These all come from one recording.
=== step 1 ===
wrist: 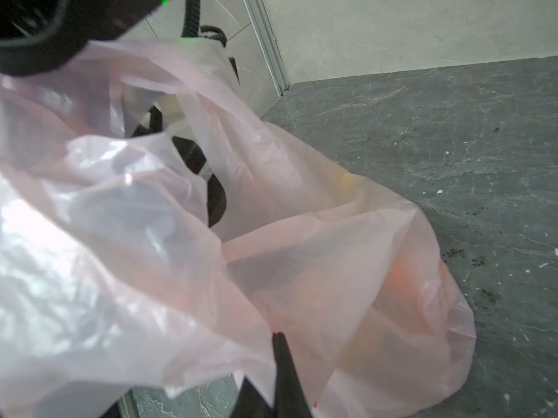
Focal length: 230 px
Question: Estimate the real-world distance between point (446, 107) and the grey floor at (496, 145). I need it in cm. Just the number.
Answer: 11.2

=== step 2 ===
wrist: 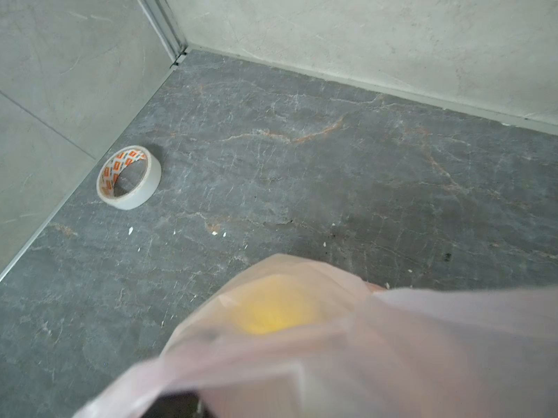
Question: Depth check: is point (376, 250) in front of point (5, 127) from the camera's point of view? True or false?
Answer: true

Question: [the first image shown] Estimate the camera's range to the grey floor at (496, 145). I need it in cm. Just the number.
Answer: 30.8

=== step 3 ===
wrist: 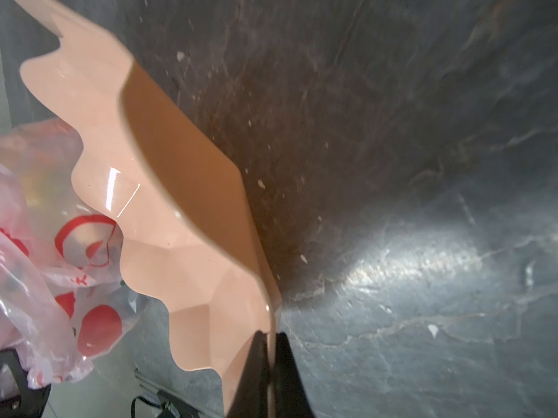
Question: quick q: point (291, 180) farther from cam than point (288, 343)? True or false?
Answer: true

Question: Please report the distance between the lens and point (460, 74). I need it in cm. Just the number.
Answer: 9.0

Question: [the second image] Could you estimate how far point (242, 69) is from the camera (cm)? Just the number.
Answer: 40.8

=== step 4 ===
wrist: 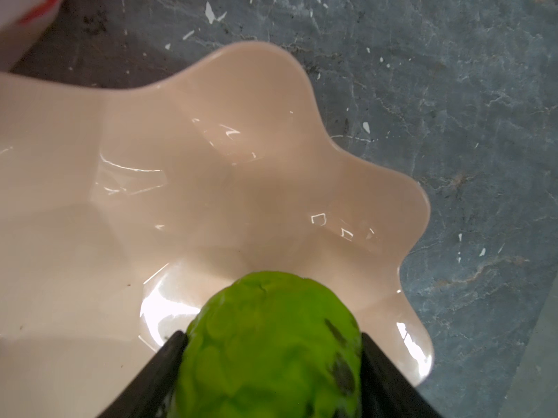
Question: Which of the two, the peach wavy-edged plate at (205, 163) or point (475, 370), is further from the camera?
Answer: point (475, 370)

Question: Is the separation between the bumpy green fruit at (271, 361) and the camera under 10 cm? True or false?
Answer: true

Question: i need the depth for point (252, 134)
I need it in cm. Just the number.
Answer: 10.7

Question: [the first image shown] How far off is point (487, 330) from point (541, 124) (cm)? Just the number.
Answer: 26.5

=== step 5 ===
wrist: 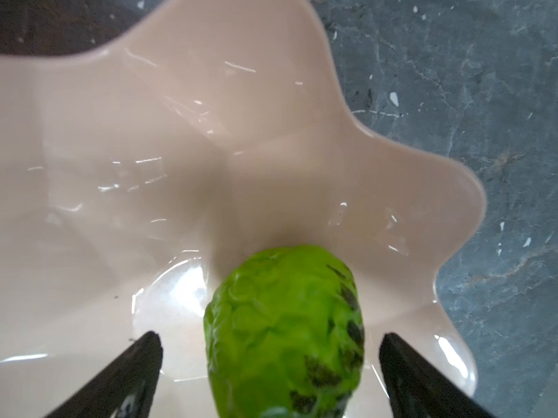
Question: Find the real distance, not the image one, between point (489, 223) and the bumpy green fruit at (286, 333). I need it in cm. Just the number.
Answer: 22.6

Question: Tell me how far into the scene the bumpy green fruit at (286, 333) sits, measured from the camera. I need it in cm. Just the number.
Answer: 7.4

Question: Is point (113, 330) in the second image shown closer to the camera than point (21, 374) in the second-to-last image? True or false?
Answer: false

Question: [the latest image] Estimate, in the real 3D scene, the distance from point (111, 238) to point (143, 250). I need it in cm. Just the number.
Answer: 1.5

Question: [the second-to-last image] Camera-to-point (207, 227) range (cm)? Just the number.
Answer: 13.1

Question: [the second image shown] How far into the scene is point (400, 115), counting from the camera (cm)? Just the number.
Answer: 31.1

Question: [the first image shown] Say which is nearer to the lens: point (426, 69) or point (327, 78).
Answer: point (426, 69)

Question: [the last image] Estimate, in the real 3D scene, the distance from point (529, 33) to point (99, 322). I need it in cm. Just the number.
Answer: 32.7

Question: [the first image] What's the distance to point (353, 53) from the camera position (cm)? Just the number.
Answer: 58.1

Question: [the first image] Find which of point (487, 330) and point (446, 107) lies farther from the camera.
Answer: point (446, 107)

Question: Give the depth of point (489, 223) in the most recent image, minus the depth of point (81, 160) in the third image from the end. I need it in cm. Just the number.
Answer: 4.3

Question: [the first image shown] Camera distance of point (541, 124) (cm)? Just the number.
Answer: 30.1

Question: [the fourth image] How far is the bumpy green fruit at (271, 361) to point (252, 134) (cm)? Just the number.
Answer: 8.3

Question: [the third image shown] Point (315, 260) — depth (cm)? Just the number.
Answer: 15.9

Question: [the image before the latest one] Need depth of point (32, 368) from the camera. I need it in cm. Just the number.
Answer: 10.1

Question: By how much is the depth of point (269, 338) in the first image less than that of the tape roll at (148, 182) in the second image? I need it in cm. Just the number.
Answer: 24.7

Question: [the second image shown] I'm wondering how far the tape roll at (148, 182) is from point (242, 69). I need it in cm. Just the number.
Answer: 24.0

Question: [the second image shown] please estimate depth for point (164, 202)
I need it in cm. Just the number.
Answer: 33.3

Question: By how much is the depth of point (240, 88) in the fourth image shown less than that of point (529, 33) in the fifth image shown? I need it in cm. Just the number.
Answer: 8.6

